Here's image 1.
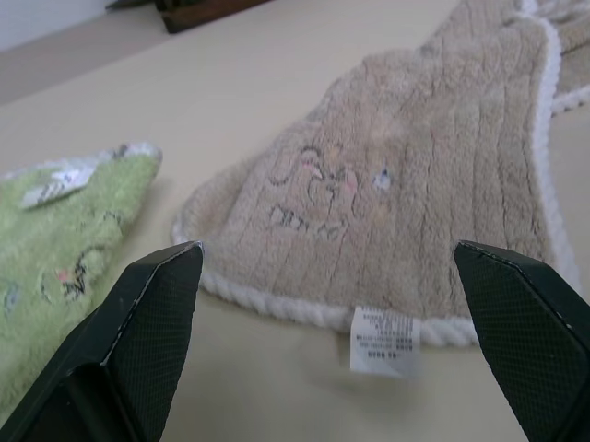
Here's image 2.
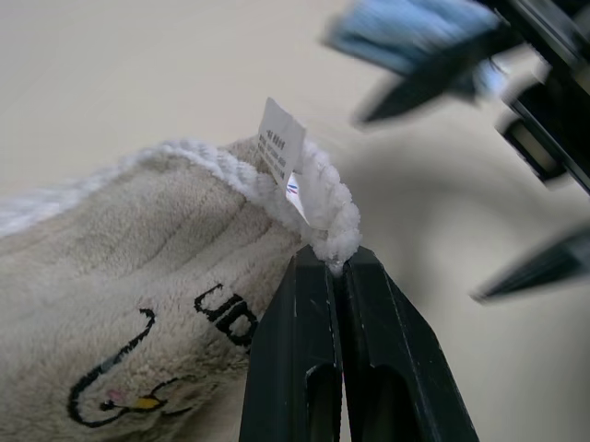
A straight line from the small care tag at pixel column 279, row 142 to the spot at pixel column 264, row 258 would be 3.5 cm long.
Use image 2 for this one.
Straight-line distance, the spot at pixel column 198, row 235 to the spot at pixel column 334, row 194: 5.4 cm.
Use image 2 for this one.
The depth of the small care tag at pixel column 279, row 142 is 11.0 cm.
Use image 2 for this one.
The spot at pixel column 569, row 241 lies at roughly 12.0 cm from the camera.
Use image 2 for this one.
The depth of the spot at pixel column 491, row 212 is 24.1 cm.
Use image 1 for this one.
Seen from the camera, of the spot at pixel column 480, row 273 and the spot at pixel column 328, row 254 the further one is the spot at pixel column 328, row 254.
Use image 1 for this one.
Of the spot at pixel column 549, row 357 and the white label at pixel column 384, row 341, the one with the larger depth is the white label at pixel column 384, row 341.
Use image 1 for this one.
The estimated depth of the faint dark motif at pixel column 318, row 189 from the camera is 18.9 cm.
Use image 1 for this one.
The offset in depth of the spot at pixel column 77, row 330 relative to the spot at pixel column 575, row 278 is -7.3 cm.
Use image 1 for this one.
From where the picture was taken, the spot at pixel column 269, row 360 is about 13.6 cm away.
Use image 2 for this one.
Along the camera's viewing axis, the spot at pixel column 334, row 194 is 9.3 cm out.
